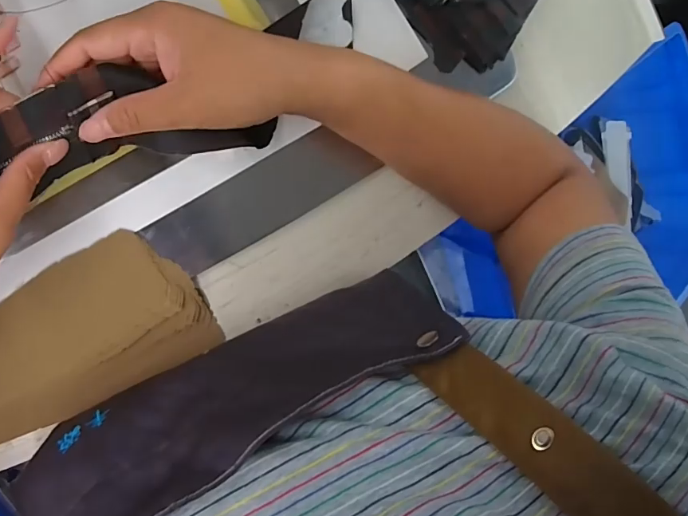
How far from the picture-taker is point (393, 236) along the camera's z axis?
36.9 centimetres

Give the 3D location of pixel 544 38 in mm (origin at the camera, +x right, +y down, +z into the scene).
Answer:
(210, -193, 415)

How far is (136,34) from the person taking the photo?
0.677 feet

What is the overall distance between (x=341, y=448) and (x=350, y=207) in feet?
0.621

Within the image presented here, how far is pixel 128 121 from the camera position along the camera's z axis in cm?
21.8

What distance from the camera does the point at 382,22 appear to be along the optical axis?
333 millimetres

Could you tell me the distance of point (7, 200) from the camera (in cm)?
19.2

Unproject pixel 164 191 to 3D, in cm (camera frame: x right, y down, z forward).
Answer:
(-11.1, -4.1, 29.0)

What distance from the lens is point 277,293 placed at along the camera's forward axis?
0.336m

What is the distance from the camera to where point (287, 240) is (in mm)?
338

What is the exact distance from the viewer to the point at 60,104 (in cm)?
20.9

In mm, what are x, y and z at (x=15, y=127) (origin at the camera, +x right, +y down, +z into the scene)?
(-162, -65, 199)

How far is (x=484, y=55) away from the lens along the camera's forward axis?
365 millimetres

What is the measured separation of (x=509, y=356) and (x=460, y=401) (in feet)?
0.131
